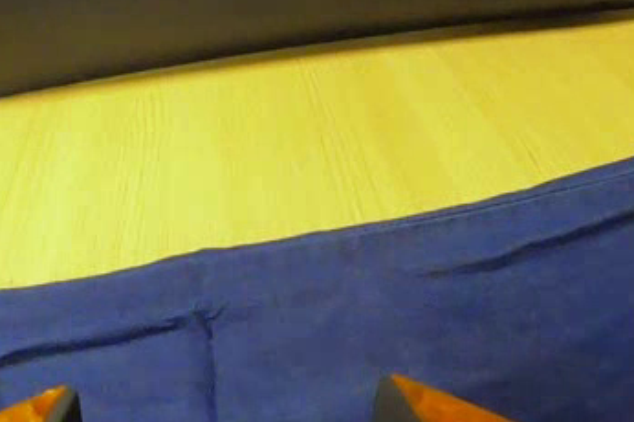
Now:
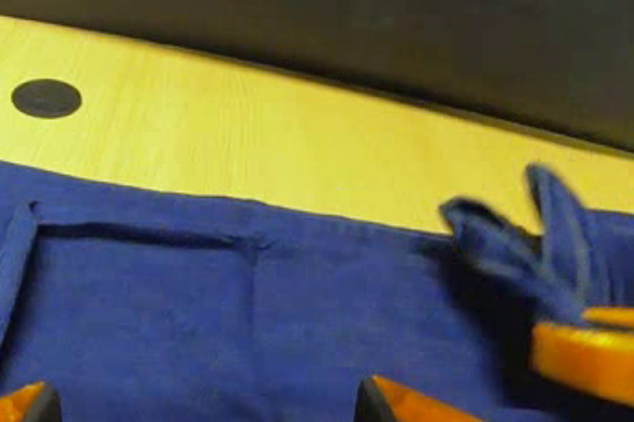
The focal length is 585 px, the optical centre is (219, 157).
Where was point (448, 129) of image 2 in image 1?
[413, 65]
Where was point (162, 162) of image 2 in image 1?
[54, 241]
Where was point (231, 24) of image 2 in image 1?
[110, 45]
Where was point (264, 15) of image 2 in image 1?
[136, 23]
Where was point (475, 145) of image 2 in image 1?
[450, 74]
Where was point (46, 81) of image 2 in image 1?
out of view
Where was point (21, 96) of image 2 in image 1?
out of view
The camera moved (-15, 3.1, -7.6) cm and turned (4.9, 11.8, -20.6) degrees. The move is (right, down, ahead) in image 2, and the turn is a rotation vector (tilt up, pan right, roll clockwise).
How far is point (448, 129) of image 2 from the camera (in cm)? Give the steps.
Match in image 1: (413, 65)
Lens distortion: too large to triangulate
Estimated depth ≈ 53.0 cm
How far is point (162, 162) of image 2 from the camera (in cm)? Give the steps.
Match in image 1: (54, 241)
Lens distortion: too large to triangulate
Estimated depth ≈ 39.0 cm
